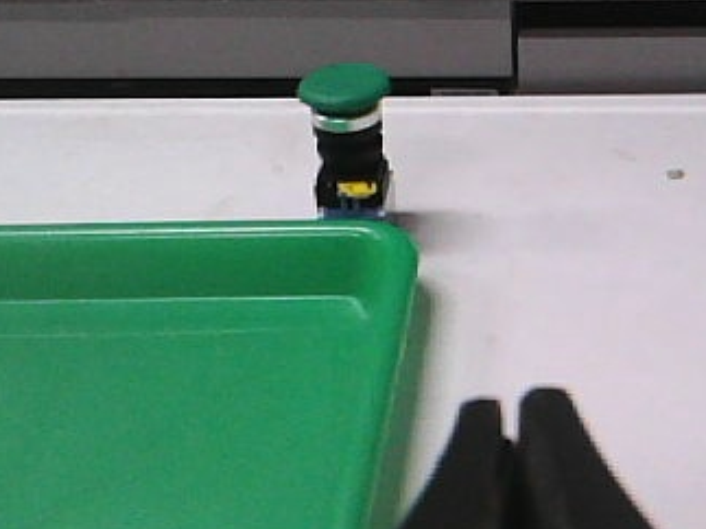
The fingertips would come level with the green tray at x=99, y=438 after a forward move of 9 in.
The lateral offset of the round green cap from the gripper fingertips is 3 in to the left.
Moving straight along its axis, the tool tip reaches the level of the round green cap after 13 in.
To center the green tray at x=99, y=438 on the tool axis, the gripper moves 6 in to the left and 6 in down.
